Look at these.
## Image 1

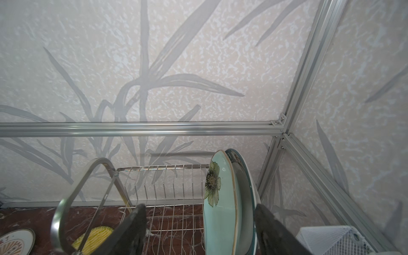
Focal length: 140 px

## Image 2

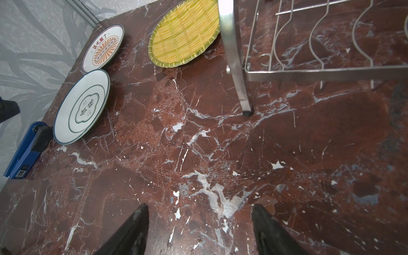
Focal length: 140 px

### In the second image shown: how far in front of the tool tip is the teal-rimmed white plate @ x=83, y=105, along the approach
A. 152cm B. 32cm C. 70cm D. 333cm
B

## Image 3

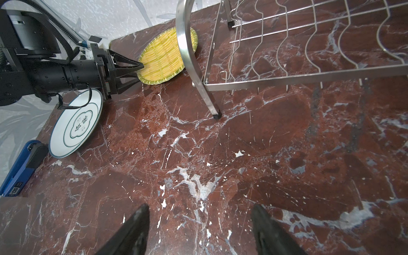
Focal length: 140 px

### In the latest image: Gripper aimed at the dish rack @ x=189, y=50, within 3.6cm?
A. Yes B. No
B

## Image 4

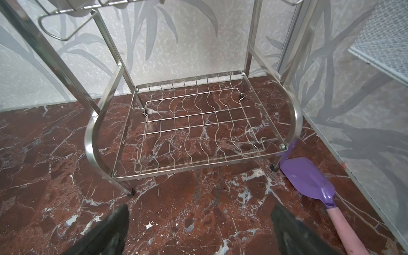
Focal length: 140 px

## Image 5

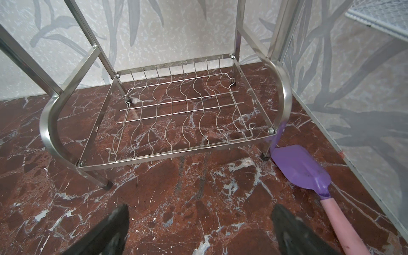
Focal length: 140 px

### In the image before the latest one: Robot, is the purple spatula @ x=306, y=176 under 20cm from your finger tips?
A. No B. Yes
A

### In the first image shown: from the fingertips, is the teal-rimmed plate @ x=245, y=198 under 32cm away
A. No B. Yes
B

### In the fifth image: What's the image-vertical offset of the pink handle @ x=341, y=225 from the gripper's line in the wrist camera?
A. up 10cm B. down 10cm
B

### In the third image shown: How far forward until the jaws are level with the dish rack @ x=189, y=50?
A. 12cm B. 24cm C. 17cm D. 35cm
A

